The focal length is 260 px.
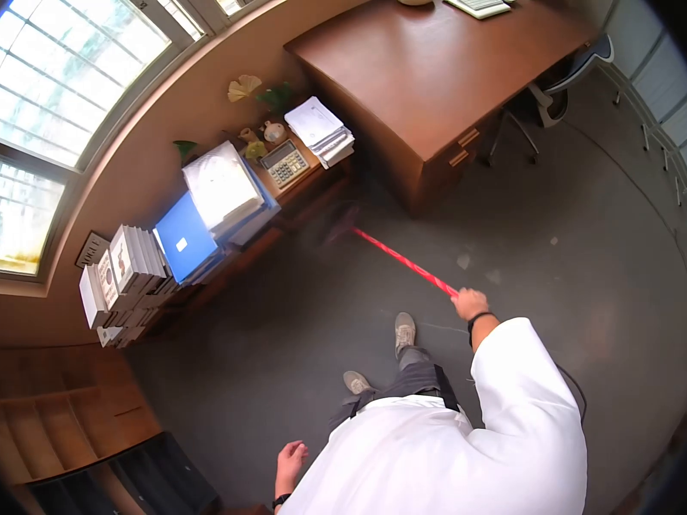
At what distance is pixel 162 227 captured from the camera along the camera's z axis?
3.040ft

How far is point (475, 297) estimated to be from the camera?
0.652 metres

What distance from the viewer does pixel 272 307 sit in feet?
6.802

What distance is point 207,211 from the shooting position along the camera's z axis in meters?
0.851

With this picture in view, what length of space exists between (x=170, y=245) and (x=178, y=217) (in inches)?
4.69

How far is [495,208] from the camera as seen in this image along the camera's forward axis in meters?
1.321

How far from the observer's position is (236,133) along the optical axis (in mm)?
1019

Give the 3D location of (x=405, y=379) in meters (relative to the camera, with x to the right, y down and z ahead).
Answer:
(0.174, 0.338, 0.662)

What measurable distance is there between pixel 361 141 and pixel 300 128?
0.249 meters

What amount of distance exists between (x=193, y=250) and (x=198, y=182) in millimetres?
269

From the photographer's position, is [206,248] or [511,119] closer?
[206,248]

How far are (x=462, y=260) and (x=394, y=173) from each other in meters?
0.688

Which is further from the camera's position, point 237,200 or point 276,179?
point 276,179

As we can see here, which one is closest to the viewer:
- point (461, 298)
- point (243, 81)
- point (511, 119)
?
point (461, 298)

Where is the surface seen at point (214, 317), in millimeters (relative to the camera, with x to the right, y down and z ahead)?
(-1067, 506, 1968)

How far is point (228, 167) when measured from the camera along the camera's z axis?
88.7cm

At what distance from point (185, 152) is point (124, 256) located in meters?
0.521

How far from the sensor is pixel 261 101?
3.088ft

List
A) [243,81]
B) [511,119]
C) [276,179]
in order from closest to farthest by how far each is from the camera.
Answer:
[243,81] → [276,179] → [511,119]

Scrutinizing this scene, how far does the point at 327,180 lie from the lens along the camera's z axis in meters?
1.331

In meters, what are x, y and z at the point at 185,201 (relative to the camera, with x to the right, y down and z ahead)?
(-0.650, -0.226, 0.927)

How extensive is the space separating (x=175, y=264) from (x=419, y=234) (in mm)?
1234

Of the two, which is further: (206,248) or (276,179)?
(276,179)
